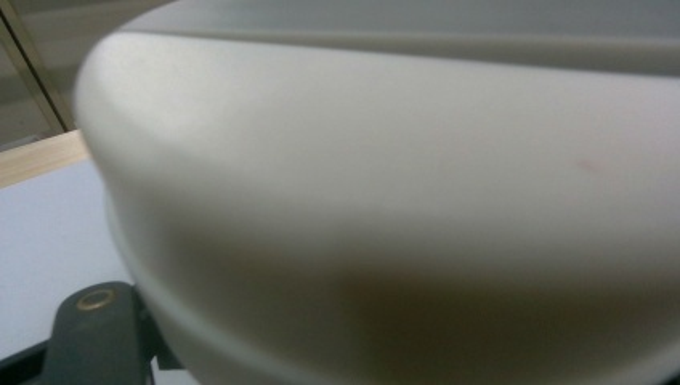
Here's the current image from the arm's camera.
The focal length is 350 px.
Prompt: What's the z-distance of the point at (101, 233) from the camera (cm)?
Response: 19.5 cm

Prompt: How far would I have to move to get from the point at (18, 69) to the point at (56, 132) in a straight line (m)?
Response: 0.208 m

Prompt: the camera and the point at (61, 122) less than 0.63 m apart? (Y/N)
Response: N

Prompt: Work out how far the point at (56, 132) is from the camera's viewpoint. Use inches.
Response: 45.3 in

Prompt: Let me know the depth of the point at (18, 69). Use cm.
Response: 102.0 cm

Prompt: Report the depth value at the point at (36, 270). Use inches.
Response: 6.9 in

